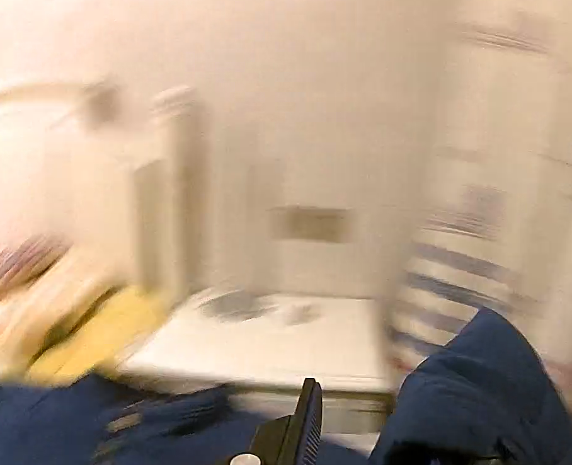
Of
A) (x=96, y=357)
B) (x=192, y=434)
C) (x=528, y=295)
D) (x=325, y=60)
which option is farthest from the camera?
(x=325, y=60)

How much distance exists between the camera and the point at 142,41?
1004 millimetres

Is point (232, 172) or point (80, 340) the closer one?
point (80, 340)

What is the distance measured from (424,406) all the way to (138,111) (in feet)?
3.765

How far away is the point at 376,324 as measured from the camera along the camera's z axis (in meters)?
0.855

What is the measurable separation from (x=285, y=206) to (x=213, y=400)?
0.745 m

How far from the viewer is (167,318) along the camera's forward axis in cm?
93.2

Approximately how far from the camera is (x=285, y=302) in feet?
3.223

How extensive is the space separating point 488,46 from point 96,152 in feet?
3.393

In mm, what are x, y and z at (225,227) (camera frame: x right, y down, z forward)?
(-168, -17, 1078)

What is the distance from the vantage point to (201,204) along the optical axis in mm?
1075

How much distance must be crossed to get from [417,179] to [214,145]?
54.6 cm

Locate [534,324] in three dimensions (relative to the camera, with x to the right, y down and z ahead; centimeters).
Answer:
(24.1, 8.5, 31.6)

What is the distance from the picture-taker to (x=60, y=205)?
111.6 cm

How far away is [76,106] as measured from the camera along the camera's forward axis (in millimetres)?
1027

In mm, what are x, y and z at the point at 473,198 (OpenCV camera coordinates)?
(337, -72, 652)

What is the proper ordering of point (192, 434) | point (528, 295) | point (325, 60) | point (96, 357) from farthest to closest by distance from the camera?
1. point (325, 60)
2. point (96, 357)
3. point (528, 295)
4. point (192, 434)

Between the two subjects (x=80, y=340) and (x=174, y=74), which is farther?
(x=174, y=74)

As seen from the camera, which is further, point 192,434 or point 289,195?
point 289,195

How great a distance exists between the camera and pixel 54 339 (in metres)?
0.791

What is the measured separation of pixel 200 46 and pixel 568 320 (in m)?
1.053

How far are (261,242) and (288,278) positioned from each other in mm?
125

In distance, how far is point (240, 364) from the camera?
2.344 ft
